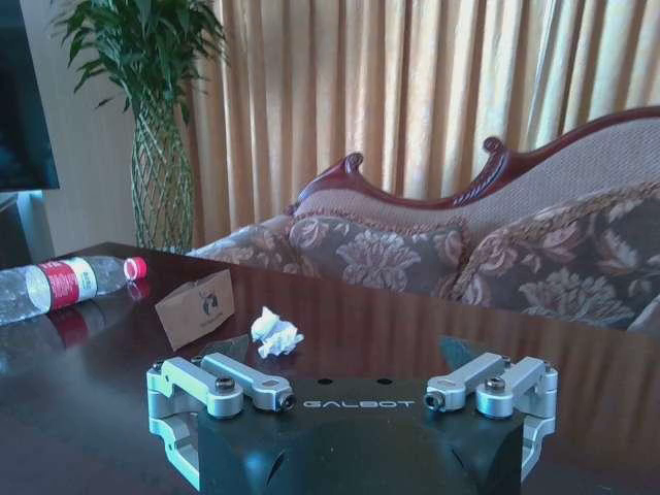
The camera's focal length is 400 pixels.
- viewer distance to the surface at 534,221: 1.324 m
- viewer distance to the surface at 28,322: 0.485 m
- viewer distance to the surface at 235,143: 2.585 m
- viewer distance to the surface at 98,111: 2.573 m
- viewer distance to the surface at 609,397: 0.345 m
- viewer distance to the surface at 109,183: 2.708 m
